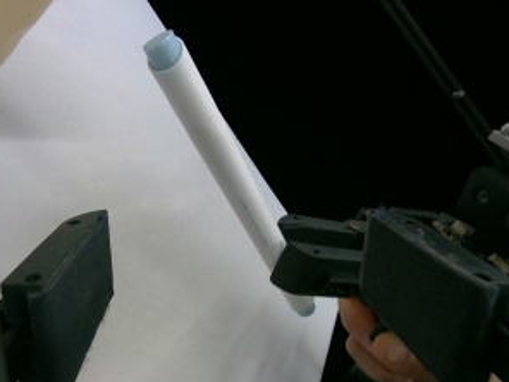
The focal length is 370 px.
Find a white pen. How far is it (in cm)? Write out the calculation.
Pixel: (203, 128)
Edge pixels: (155, 36), (280, 252)
Apparent size = sqrt((280 - 155)^2 + (252 - 36)^2) = 250 px
Actual size: about 9.8 cm
Depth = focal length * actual size / apparent size = 370 * 9.8 / 250 = 14.5 cm
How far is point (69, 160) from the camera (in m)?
0.218
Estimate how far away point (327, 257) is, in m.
0.155
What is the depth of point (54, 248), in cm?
8.0
